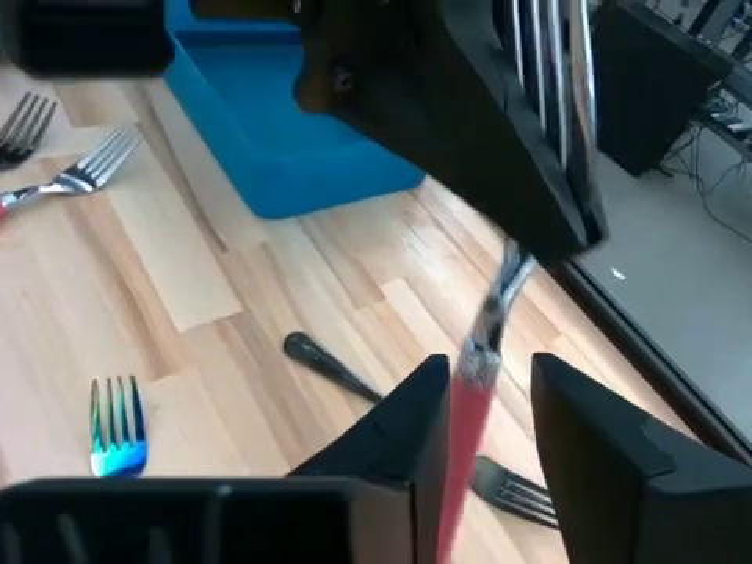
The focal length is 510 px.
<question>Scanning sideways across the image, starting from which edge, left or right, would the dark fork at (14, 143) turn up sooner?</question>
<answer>left</answer>
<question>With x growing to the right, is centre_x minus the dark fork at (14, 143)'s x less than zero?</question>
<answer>no</answer>
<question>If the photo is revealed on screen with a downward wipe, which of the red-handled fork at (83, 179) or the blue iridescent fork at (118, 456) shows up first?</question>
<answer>the red-handled fork</answer>
